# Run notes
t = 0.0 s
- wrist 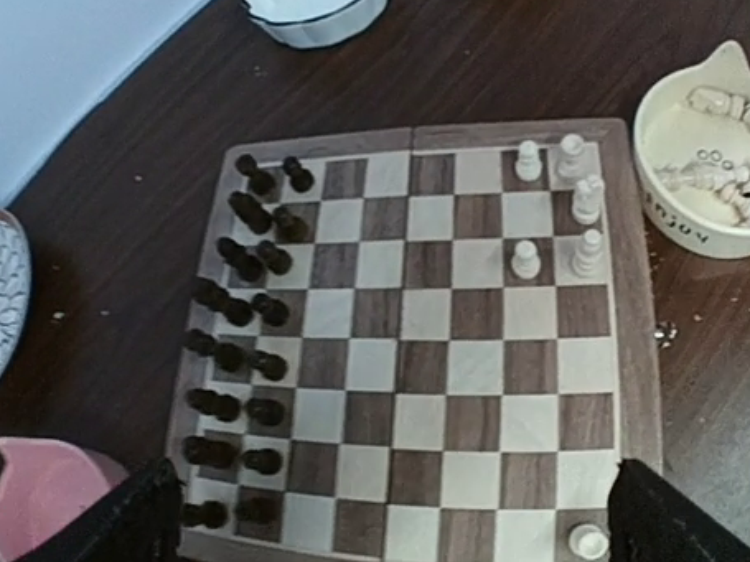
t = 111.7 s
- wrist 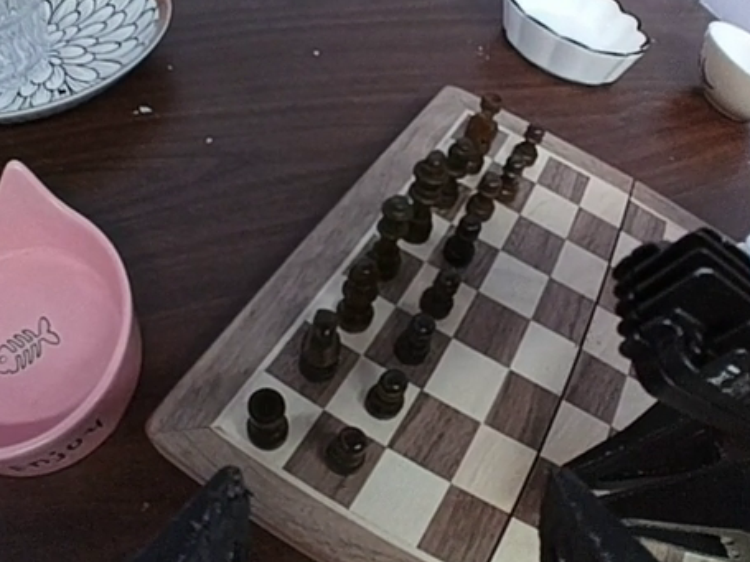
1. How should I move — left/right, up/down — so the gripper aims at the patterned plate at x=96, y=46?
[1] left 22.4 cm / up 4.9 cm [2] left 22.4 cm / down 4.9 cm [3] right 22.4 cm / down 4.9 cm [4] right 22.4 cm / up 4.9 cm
[1]
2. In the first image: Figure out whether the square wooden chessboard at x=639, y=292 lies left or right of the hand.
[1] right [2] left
[1]
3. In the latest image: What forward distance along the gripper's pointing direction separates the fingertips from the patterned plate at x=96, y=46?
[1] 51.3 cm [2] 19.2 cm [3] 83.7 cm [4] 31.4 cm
[4]
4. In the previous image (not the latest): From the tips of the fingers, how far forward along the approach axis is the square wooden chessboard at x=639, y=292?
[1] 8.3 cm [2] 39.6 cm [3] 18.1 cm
[3]
